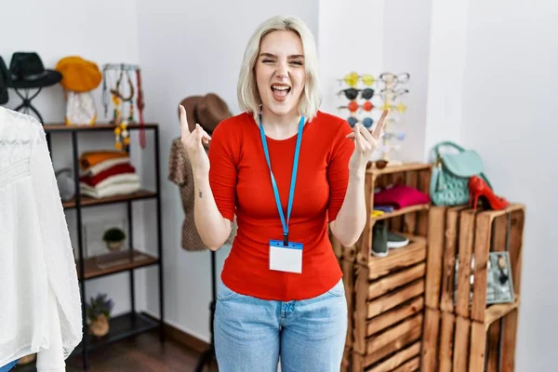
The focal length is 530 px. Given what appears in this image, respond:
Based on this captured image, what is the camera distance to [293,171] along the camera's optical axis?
4.79ft

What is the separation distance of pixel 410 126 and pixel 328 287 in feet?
4.35

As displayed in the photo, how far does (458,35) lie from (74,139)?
1.98 m

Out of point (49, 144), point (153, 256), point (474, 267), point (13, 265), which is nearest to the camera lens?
point (13, 265)

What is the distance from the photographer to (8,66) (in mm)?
2740

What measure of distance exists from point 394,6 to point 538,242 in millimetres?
1300

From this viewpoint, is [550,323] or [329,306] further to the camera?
[550,323]

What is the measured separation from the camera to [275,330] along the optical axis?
4.82ft

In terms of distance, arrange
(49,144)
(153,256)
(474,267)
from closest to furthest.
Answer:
(474,267), (49,144), (153,256)

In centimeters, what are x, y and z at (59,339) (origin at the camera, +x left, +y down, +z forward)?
(56, 39, 136)

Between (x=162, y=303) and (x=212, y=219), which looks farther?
(x=162, y=303)

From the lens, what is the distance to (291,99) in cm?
146

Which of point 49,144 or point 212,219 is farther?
point 49,144

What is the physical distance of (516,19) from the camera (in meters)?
2.41

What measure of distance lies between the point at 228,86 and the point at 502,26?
4.43 ft

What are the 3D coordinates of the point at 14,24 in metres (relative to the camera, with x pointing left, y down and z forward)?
(1.38, -0.84, 2.77)

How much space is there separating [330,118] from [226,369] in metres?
0.77

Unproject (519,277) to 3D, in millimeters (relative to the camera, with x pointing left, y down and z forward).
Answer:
(-1123, 428, 2480)

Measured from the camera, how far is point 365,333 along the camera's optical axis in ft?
7.28

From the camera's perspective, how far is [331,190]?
4.90 ft

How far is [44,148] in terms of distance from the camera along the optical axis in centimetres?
132

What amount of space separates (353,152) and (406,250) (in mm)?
1125

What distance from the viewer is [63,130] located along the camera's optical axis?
268 centimetres
